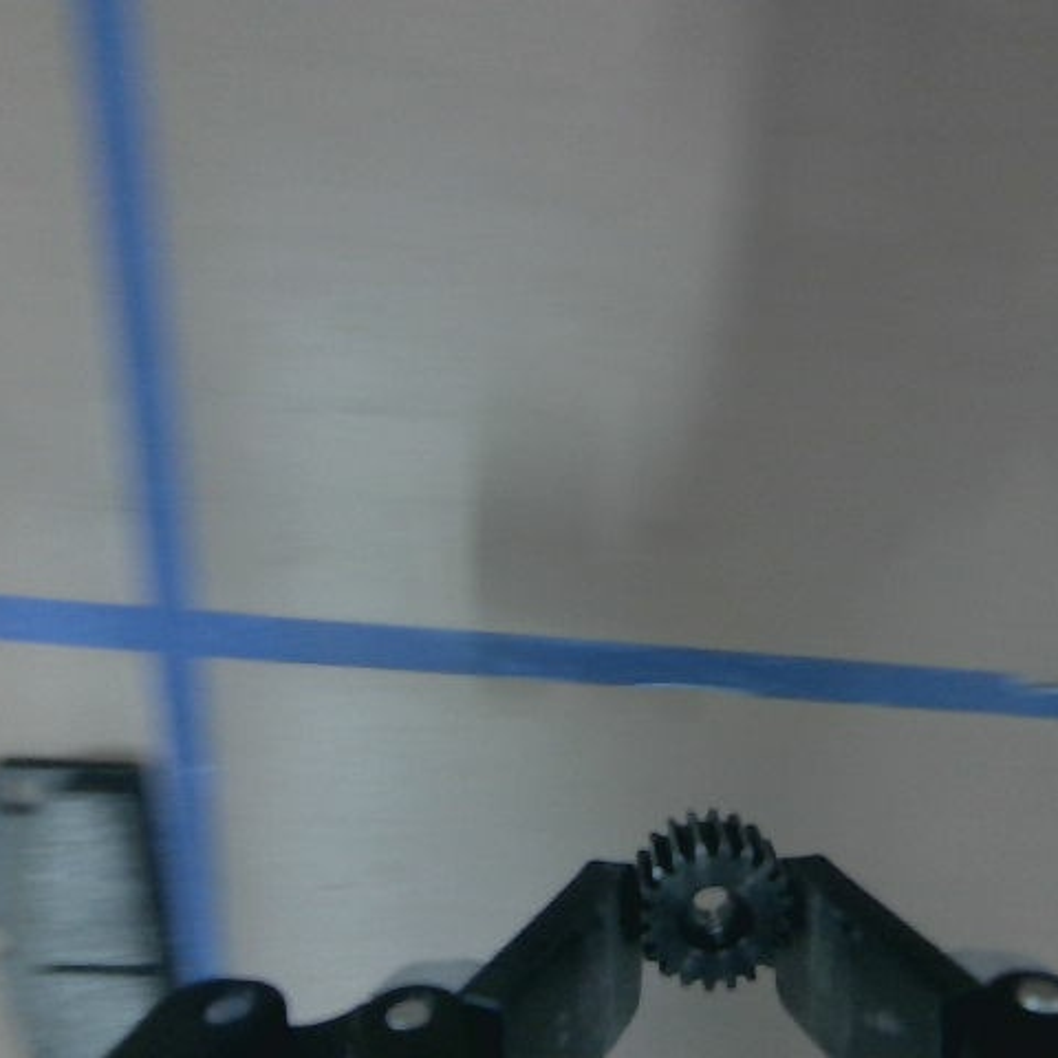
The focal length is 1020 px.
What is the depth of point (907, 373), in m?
0.199
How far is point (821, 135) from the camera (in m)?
0.186
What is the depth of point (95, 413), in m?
0.195
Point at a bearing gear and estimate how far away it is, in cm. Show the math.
Position in the image: (717, 898)
Opposite edges: (642, 904), (792, 895)
Apparent size = sqrt((792 - 642)^2 + (904 - 895)^2) = 150 px
Actual size ≈ 2.0 cm
Depth = focal length * actual size / apparent size = 1020 * 2.0 / 150 = 13.6 cm
